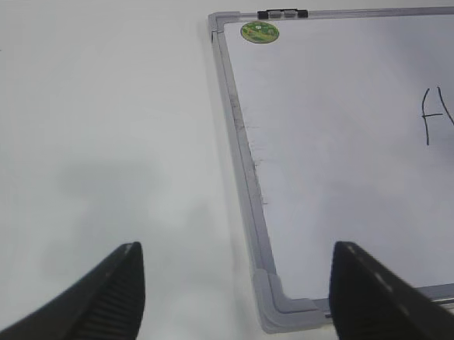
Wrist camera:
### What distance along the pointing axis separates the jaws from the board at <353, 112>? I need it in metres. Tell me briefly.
0.341 metres or so.

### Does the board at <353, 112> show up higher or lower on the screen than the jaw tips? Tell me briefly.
In the picture, the board at <353, 112> appears higher than the jaw tips.

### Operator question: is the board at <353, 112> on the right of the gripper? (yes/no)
yes

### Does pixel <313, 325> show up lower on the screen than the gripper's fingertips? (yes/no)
Yes.

